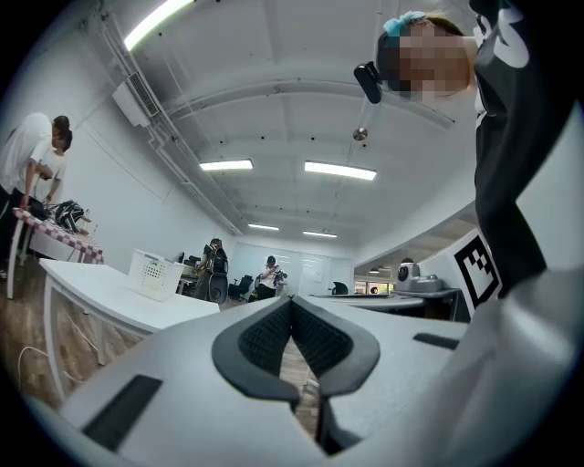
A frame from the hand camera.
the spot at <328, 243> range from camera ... 5.73 m
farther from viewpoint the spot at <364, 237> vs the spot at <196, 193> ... the spot at <364, 237>
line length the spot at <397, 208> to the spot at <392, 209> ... 0.21 m
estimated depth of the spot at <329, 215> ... 5.00 m
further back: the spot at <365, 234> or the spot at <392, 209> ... the spot at <365, 234>
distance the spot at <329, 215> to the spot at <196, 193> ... 4.43 m
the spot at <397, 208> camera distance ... 3.06 m
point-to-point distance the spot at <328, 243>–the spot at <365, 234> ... 1.58 m
